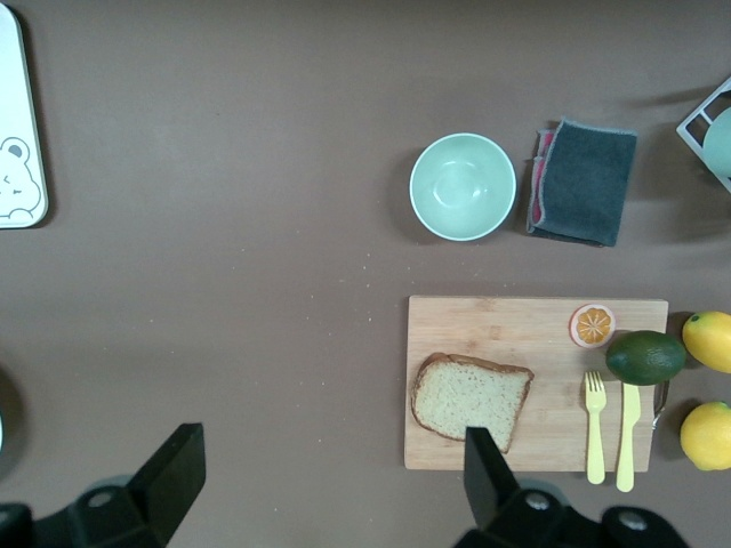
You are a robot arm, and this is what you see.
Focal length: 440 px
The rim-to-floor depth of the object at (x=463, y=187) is 0.038 m.
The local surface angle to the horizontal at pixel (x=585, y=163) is 7°.
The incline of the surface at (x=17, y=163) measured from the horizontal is 1°.
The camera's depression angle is 81°.
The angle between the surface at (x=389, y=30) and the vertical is 90°.
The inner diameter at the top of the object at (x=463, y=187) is 0.105 m.
